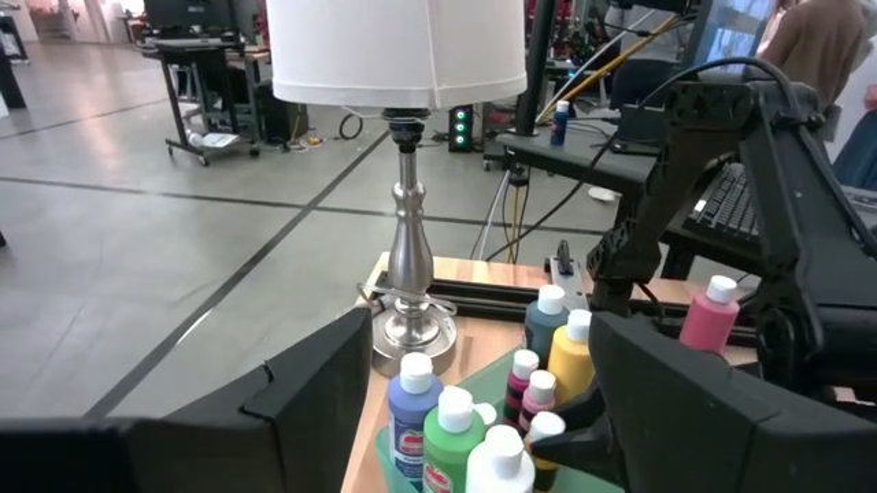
With zero at the image's left edge, would a horizontal ruler reading at the lamp located at (409, 56) exceed one at the yellow bottle located at (570, 364)?
Answer: No
Plotting raw top-origin pixel (x, y) centers on a standard y-up chart, which point sits nearer the chart's top, the lamp located at (409, 56) or the yellow bottle located at (570, 364)?
Answer: The yellow bottle
If the camera image is displayed rotated a half-turn, which side, right or left, would the lamp located at (409, 56) be on relative to the yellow bottle located at (570, 364)?
Answer: Right
